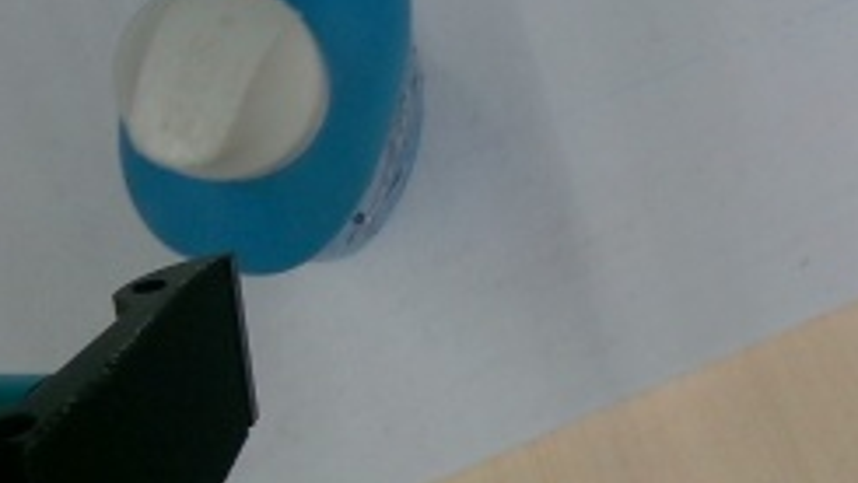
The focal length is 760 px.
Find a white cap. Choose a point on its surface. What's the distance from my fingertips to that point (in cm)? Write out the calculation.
Where the fingertips would meet: pixel (573, 278), depth ≈ 11.2 cm
White cap: pixel (218, 64), depth ≈ 11.6 cm
Ahead = object depth - fingertip depth = 11.6 - 11.2 = 0.4 cm
Right of the fingertips ≈ -5.4 cm
Down from the fingertips ≈ -3.2 cm
Distance = √(ahead² + right² + down²) = √(0.4² + (-5.4)² + (-3.2)²) = 6.3 cm
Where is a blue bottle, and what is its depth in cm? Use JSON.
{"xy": [264, 68], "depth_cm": 12.0}
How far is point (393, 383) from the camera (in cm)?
31.8
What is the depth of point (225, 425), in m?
0.093
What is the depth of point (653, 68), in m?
0.326
